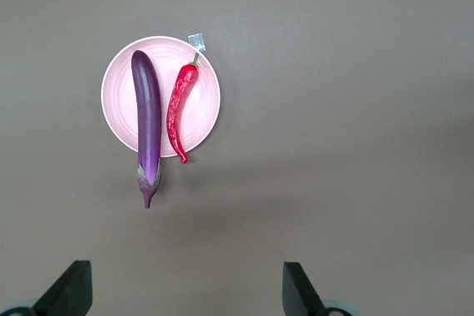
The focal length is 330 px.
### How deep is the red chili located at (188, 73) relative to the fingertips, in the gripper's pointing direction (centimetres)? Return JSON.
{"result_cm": 36.8}

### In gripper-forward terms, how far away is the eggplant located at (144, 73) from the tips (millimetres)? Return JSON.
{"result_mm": 357}

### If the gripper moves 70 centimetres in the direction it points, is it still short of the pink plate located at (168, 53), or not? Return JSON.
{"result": false}

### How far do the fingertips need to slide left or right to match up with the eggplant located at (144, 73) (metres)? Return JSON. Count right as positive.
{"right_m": -0.092}

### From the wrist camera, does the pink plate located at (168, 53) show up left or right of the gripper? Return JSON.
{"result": "left"}

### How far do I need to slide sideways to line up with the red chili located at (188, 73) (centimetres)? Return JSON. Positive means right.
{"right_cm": -2.3}

